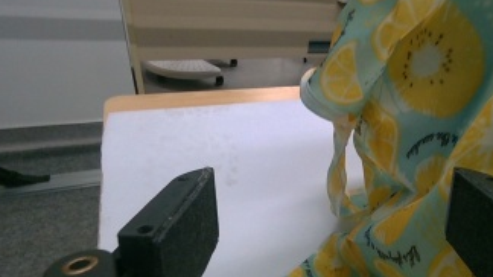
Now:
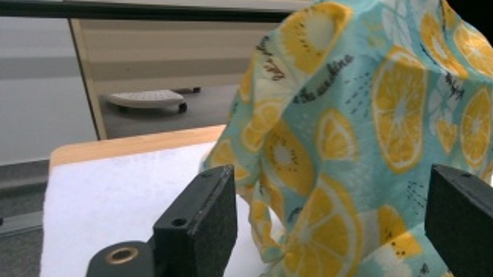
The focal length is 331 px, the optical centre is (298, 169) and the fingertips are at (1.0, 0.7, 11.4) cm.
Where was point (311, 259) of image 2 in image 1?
out of view
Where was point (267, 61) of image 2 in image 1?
out of view
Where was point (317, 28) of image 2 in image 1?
out of view
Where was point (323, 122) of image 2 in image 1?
out of view
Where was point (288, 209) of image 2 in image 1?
[407, 142]
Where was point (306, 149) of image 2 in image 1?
[484, 39]
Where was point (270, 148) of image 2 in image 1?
[406, 55]
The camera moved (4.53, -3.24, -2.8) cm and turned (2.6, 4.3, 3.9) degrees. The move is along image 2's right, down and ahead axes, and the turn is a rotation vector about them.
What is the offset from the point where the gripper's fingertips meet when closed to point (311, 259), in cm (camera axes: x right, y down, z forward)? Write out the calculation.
In image 1: out of view, so can't triangulate
Estimated depth ≈ 12.4 cm
Right of the camera = (x - centre x) * depth / focal length = (311 - 298) * 12.4 / 331 = 0.5 cm
Down from the camera = (y - centre y) * depth / focal length = (259 - 169) * 12.4 / 331 = 3.4 cm
From the fingertips = (right, down, depth) - fingertips = (0.5, 3.4, 12.4) - (1.0, 0.7, 11.4) = (-0.5, 2.7, 1.0) cm
Between the fingers? no
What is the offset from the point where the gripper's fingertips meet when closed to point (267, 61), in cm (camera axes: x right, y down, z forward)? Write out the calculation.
In image 1: out of view, so can't triangulate
Estimated depth ≈ 15.2 cm
Right of the camera = (x - centre x) * depth / focal length = (267 - 298) * 15.2 / 331 = -1.4 cm
Down from the camera = (y - centre y) * depth / focal length = (61 - 169) * 15.2 / 331 = -5.0 cm
From the fingertips = (right, down, depth) - fingertips = (-1.4, -5.0, 15.2) - (1.0, 0.7, 11.4) = (-2.4, -5.7, 3.8) cm
Between the fingers? no
